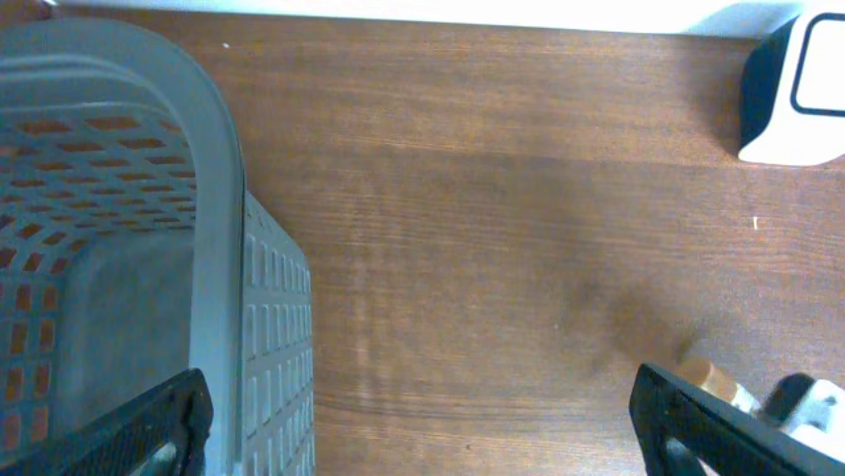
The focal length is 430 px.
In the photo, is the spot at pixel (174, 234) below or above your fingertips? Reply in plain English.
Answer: The spot at pixel (174, 234) appears above the fingertips in the photo.
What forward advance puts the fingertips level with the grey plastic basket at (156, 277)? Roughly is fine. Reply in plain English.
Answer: Looks like 12 in.
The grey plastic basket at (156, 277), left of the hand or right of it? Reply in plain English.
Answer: Left!
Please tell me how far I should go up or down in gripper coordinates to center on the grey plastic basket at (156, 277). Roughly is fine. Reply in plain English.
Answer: The gripper should go 6 in down.
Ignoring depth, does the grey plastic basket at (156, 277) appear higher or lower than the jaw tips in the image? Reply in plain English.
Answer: The grey plastic basket at (156, 277) is higher in the image.
